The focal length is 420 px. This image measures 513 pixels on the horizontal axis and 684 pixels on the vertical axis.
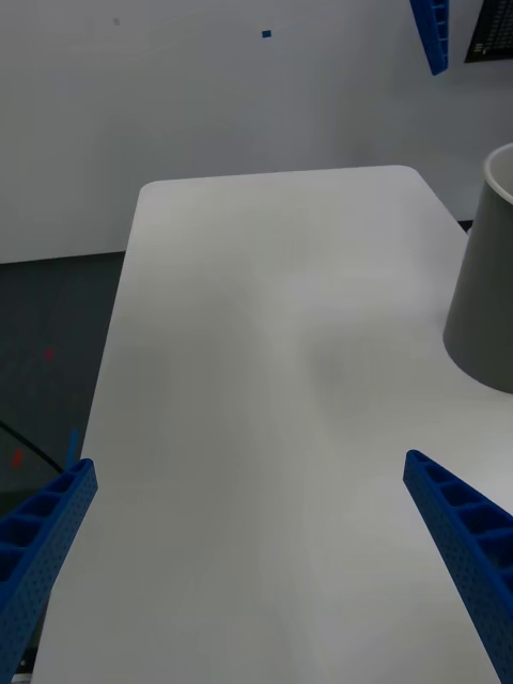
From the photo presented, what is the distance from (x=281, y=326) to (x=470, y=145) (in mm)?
1820

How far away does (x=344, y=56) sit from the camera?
148.5cm

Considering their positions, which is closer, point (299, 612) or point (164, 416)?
point (299, 612)

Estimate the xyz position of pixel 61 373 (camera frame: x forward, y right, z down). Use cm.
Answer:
(146.5, -66.7, 9.9)

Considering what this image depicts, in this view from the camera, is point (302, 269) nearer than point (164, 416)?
No

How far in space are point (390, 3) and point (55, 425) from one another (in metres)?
1.77

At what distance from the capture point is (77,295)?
1735 mm

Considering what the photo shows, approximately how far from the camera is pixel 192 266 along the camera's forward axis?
0.66m

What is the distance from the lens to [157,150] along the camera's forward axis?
5.234ft

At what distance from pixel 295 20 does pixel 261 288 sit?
123.4cm

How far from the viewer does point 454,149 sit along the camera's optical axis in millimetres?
1866

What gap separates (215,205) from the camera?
80.1 centimetres

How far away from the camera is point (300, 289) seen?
0.64 metres

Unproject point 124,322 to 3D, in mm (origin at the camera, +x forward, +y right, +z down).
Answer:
(569, -173, -31)

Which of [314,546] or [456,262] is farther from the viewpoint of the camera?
[456,262]

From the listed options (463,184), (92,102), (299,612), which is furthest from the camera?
(463,184)

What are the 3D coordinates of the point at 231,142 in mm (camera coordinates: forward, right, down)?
(1646, -82, -798)

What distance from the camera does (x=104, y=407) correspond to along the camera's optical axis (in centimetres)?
47.0

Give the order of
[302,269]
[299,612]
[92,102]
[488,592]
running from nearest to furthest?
1. [488,592]
2. [299,612]
3. [302,269]
4. [92,102]

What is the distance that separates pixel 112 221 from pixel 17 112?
0.50 meters

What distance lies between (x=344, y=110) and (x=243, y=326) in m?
1.45

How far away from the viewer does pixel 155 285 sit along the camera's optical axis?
62.7cm

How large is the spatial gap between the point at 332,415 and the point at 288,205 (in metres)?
0.48
